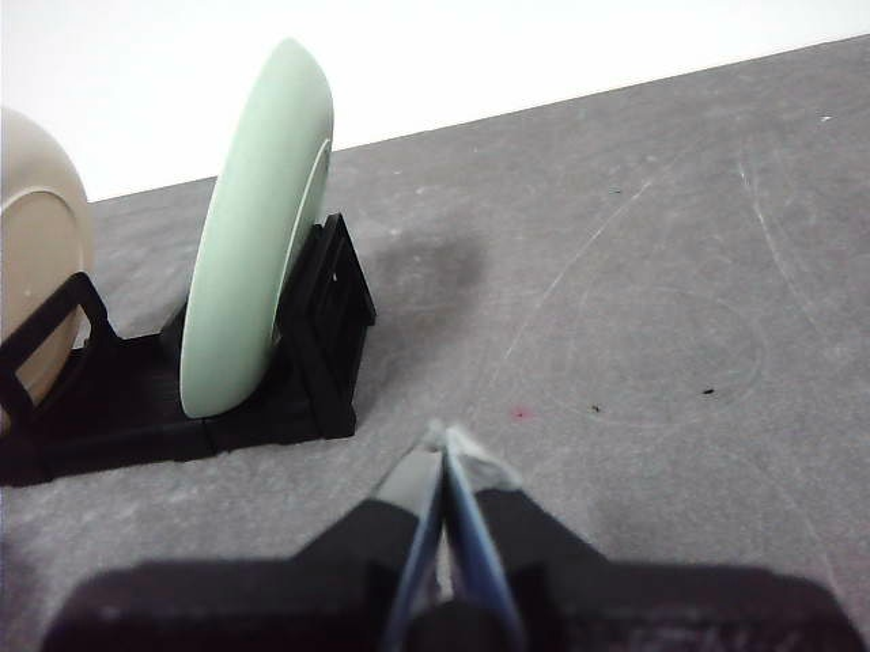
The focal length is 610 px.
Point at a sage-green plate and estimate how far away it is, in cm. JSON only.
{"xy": [267, 196], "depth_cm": 24.3}
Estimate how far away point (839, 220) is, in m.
0.386
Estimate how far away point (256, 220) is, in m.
0.240
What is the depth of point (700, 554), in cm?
22.8
